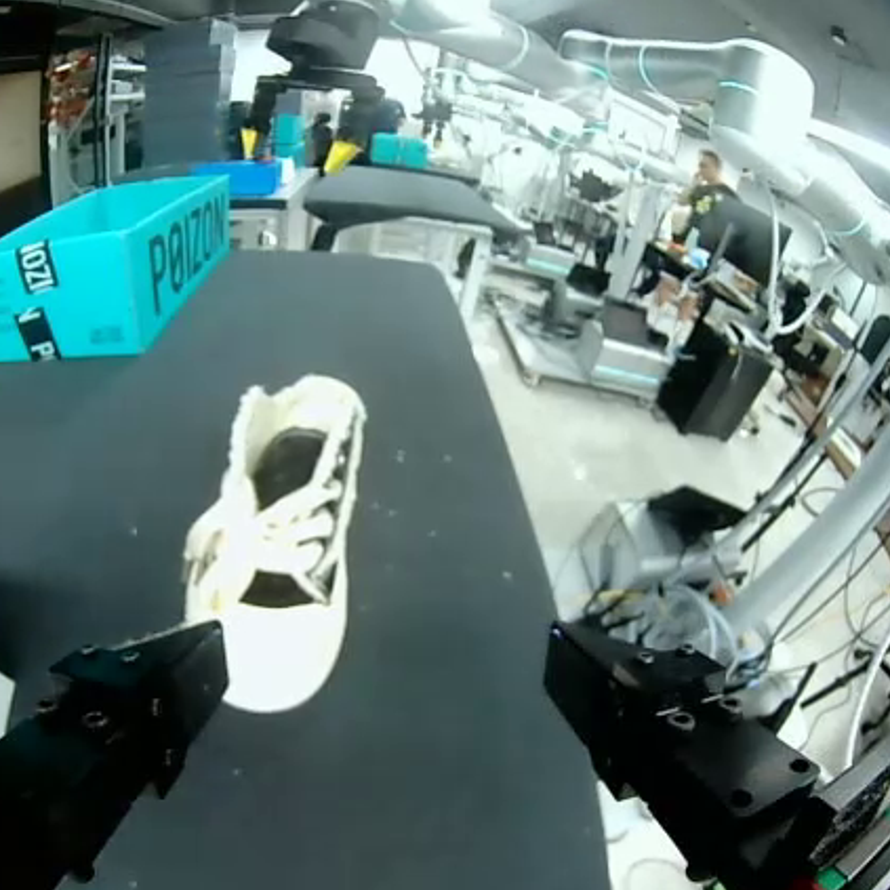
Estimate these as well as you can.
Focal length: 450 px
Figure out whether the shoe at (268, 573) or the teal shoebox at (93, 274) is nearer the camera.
the shoe

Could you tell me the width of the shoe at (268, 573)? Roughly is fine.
roughly 90 millimetres

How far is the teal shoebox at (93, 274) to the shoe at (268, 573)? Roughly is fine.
roughly 396 millimetres

